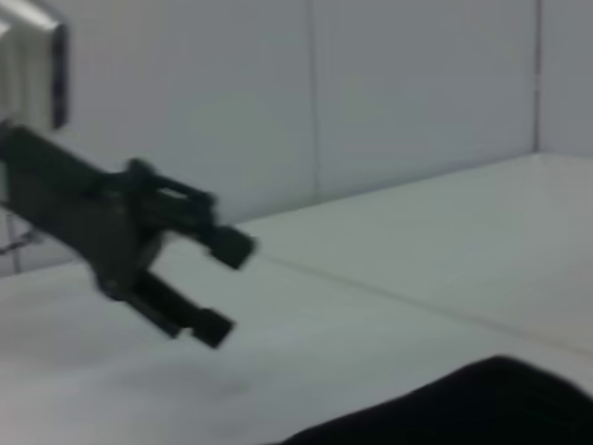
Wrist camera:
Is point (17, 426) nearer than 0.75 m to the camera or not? Yes
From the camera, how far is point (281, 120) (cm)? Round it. 99
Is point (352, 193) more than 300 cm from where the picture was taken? No
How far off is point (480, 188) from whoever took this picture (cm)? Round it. 109
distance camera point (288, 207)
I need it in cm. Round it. 103
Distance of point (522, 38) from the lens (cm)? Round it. 121
